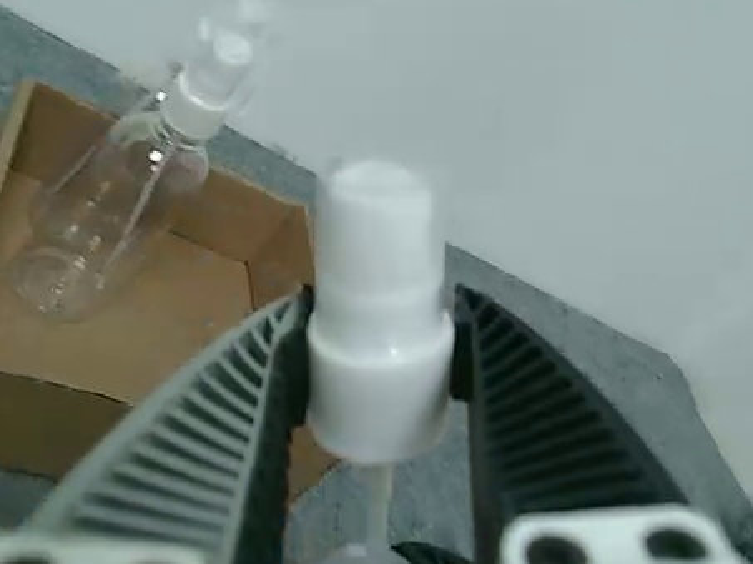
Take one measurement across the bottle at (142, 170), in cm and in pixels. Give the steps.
Real span ≈ 4.2 cm
Endpoints: (105, 136), (180, 206)
Apparent span = √((180 − 105)² + (206 − 136)²) = 103 px
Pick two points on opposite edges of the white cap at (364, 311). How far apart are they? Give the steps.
Real span ≈ 2.0 cm
Endpoints: (314, 311), (442, 311)
Apparent span = 442 − 314 = 128 px
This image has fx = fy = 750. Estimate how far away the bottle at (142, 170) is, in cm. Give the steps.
Distance from the camera = focal length × real span / apparent span = 750 × 4.2 / 103 = 30.6 cm
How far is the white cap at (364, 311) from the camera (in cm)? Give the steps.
Distance from the camera = focal length × real span / apparent span = 750 × 2.0 / 128 = 11.7 cm
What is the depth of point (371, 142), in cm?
58.1
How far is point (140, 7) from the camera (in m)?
0.48
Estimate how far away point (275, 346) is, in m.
0.11
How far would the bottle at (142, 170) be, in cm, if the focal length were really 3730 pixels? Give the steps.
Distance from the camera = focal length × real span / apparent span = 3730 × 4.2 / 103 = 152.1 cm
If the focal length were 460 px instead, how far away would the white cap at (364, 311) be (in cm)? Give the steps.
Distance from the camera = focal length × real span / apparent span = 460 × 2.0 / 128 = 7.2 cm
